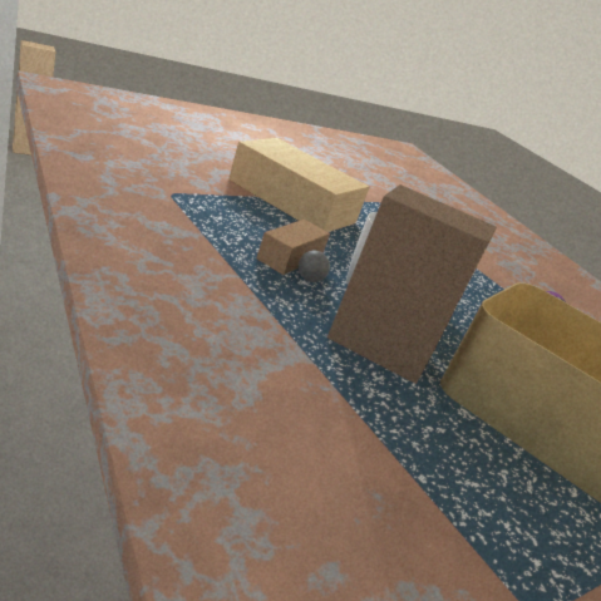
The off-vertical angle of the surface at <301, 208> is 0 deg.
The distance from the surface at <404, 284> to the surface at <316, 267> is 16.3 cm.
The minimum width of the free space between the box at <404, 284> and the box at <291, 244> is 10.2 cm.
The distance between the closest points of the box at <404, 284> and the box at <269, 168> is 23.1 cm.
